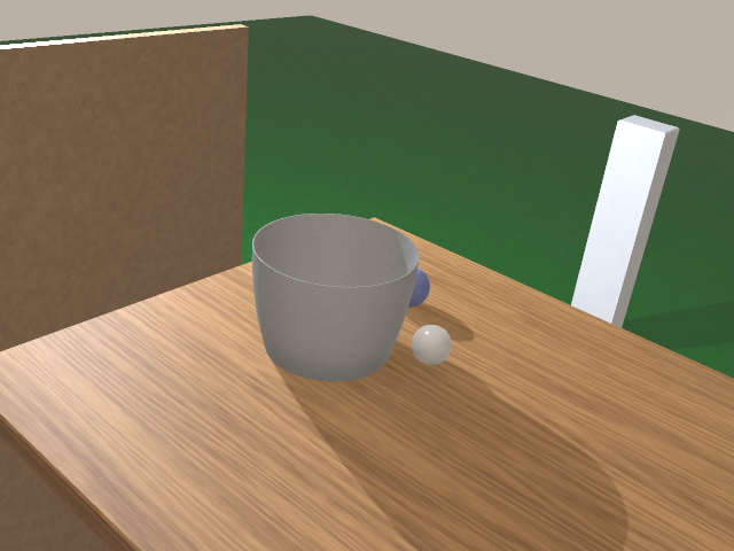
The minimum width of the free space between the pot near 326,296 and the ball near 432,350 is 1.6 cm.
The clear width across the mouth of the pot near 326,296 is 16.8 cm.
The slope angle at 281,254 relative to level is 84°.
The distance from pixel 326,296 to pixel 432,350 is 14.9 cm.
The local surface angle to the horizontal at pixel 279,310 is 84°.
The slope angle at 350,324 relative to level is 84°.
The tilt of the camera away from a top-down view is 63°.
